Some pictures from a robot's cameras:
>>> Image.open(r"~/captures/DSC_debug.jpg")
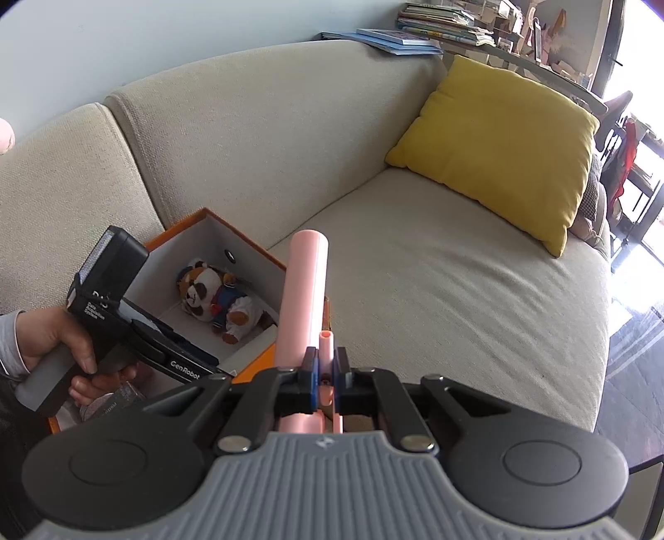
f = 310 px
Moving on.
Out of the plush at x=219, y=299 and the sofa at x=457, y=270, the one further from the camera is the sofa.
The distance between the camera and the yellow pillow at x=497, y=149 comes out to 0.541m.
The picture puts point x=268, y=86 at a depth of 0.431m.
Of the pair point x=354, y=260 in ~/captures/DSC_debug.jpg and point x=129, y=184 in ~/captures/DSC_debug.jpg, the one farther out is point x=354, y=260 in ~/captures/DSC_debug.jpg.
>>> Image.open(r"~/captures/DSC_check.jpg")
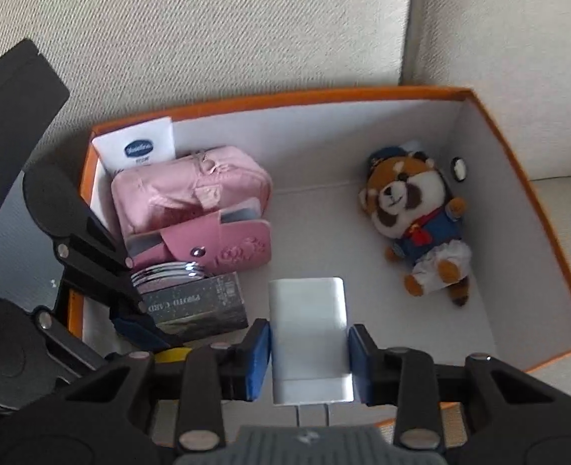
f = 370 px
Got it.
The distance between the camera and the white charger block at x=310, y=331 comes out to 0.122m.
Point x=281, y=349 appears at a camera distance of 0.119m.
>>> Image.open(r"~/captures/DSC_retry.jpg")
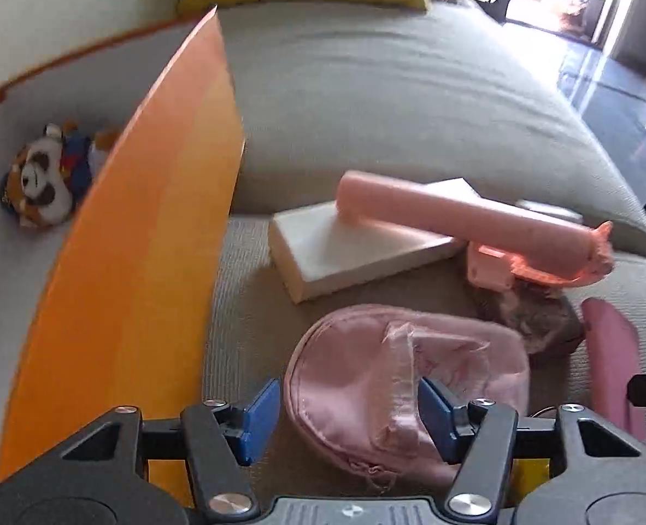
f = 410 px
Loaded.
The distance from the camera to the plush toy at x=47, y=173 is 0.248m.
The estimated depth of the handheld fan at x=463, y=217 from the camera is 0.226m.
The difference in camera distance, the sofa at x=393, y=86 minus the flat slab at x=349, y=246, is 0.173m.
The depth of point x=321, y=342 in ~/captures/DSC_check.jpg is 0.120m.
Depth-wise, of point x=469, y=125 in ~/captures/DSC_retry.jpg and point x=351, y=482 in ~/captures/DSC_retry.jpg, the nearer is point x=351, y=482 in ~/captures/DSC_retry.jpg.
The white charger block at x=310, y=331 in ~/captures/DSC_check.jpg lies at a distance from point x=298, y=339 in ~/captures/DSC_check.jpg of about 0.005m.
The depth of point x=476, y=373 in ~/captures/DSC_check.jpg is 0.071m.
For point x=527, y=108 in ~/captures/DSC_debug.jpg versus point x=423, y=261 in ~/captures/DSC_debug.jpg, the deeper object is point x=527, y=108 in ~/captures/DSC_debug.jpg.
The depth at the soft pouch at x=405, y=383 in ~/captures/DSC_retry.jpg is 0.175m.
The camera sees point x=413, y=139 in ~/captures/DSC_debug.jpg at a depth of 0.640m.
